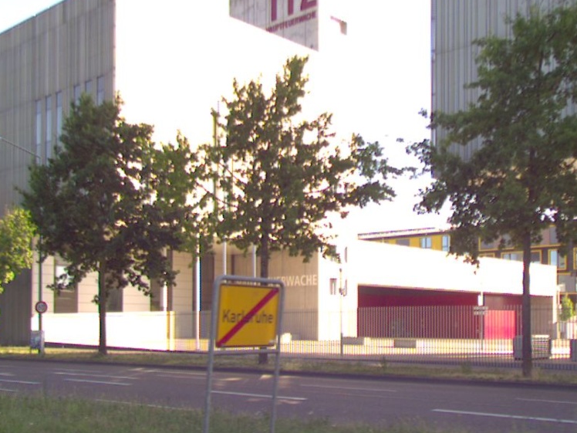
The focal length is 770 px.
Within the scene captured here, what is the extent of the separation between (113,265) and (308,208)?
1155 cm

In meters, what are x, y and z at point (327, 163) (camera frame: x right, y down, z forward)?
(1.30, -1.65, 25.39)

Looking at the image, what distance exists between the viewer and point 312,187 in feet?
86.8

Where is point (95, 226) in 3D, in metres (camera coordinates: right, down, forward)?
(-8.97, 0.51, 36.37)

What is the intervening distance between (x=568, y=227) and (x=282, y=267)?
42.6m

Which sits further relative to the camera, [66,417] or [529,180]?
[529,180]

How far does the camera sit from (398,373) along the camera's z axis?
74.4ft

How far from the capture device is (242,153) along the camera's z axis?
87.2 ft

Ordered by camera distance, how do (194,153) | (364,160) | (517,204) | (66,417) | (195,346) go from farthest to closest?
(195,346)
(194,153)
(364,160)
(517,204)
(66,417)

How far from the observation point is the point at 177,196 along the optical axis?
1127 inches

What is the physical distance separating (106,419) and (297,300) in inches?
1964

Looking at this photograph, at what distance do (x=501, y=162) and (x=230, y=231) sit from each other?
10192 millimetres

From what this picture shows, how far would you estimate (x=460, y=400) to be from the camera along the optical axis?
15.1m

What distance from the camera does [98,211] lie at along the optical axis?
33.8 metres

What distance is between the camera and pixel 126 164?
3288cm

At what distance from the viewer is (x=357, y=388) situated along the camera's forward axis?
18.5 meters

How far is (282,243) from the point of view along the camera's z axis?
27749 mm

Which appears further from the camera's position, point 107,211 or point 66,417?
point 107,211

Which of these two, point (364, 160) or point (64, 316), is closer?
point (364, 160)

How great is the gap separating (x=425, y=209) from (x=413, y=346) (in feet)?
29.8

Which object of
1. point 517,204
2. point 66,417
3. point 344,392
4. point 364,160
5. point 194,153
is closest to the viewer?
point 66,417

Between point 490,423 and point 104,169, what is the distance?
23133 millimetres

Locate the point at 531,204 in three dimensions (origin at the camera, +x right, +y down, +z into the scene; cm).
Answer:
(651, -30, 2050)
